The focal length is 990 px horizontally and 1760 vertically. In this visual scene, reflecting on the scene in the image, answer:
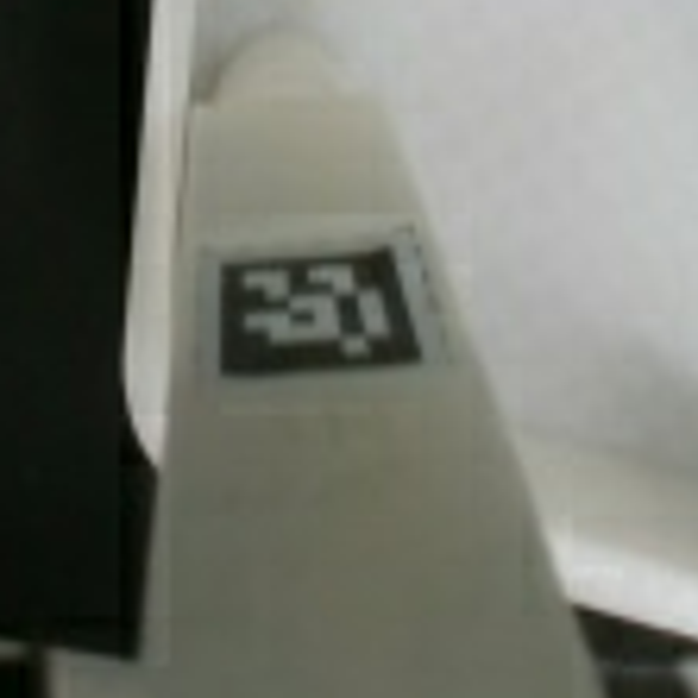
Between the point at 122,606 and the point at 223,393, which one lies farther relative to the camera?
the point at 122,606

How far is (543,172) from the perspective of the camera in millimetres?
190

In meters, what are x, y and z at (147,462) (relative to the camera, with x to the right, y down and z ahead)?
(-0.040, 0.013, 0.195)

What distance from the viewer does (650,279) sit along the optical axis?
0.644 ft

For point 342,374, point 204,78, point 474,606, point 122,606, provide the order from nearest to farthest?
point 474,606
point 342,374
point 204,78
point 122,606

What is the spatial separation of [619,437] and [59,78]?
0.114m

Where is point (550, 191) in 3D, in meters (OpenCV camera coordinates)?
(0.037, -0.017, 0.191)

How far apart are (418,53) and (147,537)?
0.249ft

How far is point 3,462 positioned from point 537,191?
10.7 cm

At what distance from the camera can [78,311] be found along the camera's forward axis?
0.187m

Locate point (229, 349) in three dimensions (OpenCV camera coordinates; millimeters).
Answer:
(-13, 0, 105)

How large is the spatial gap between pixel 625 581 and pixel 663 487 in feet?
0.055

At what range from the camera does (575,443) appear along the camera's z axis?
20.1 cm

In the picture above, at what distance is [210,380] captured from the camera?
0.327ft

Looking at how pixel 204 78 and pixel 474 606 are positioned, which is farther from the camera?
pixel 204 78

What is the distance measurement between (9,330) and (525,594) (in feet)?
0.426

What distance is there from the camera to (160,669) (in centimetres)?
7.5

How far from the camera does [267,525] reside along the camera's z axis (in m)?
0.087

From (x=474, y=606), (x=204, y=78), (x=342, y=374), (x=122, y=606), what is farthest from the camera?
(x=122, y=606)

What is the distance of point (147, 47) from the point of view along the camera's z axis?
175 mm

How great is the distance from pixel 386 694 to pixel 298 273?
3.8cm

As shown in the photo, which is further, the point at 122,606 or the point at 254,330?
the point at 122,606

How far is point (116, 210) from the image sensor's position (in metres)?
0.184
